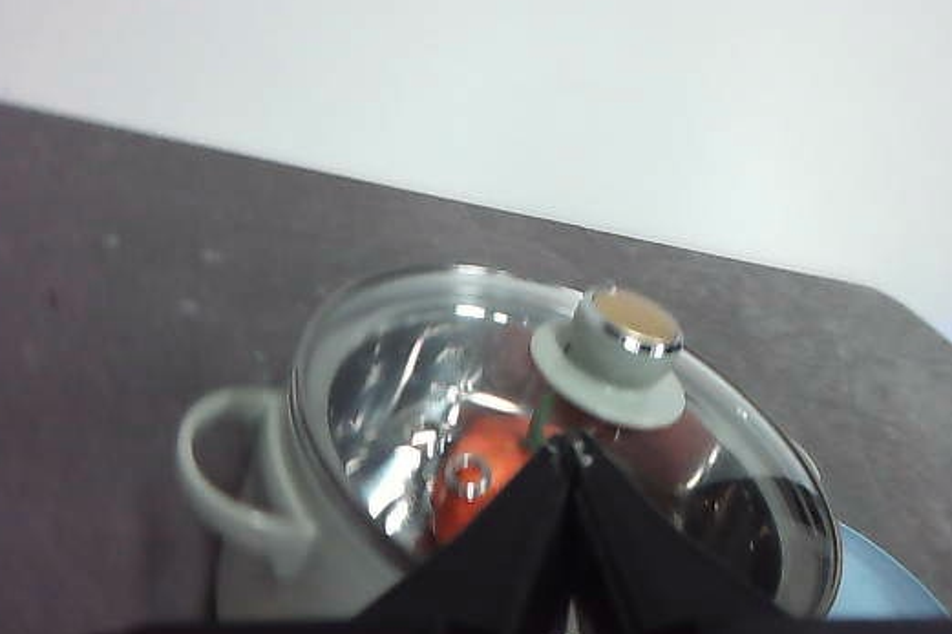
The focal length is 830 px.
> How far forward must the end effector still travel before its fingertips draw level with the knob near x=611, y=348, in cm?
approx. 17.6 cm
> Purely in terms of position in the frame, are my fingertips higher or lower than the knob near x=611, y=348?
lower
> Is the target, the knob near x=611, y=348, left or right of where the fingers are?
right
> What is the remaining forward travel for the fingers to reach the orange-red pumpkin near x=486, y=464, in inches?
approx. 8.1 in
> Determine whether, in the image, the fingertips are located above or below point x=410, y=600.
above
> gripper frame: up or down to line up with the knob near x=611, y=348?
down
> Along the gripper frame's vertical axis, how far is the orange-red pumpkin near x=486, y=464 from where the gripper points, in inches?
down: 5.1 in
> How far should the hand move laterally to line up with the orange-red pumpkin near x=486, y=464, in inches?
left: 1.4 in
